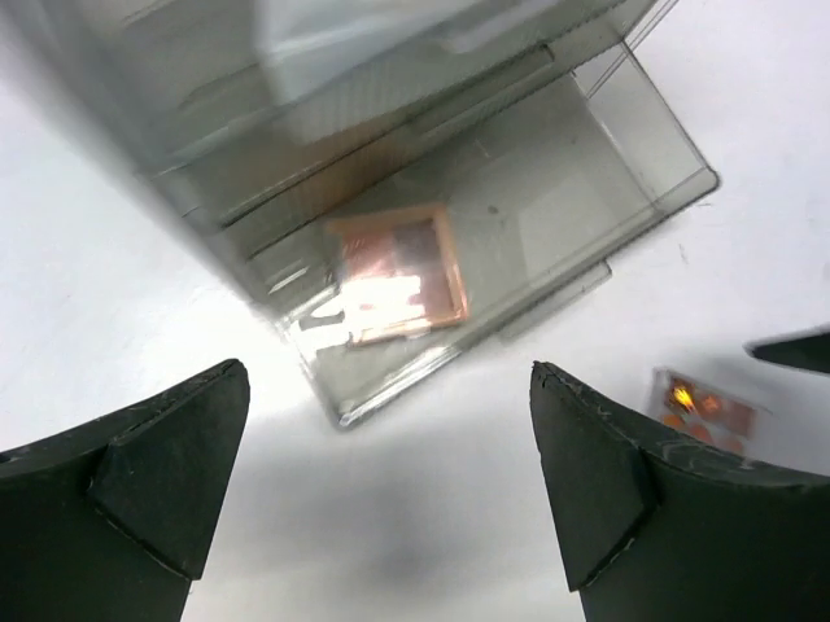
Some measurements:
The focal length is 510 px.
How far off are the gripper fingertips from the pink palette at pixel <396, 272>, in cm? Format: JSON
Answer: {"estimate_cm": 14.6}
